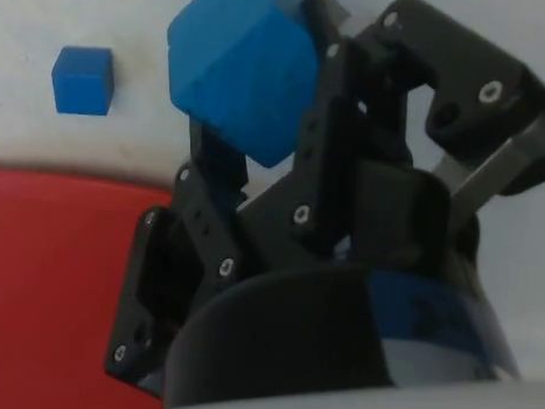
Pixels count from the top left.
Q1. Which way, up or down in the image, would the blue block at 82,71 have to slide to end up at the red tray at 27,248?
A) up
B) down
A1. B) down

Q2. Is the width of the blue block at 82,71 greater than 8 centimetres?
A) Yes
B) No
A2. B) No

